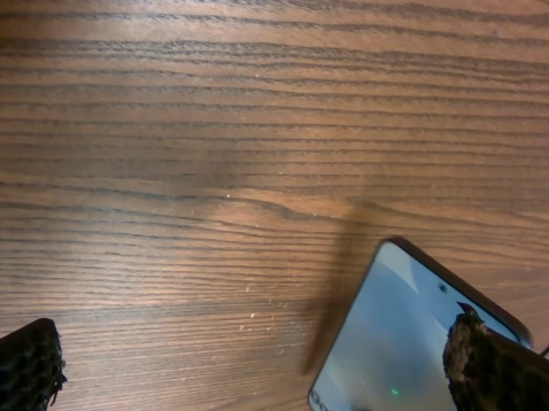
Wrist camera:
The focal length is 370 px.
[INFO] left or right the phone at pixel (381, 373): right
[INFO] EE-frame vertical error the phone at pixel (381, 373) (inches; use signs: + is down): +4.2
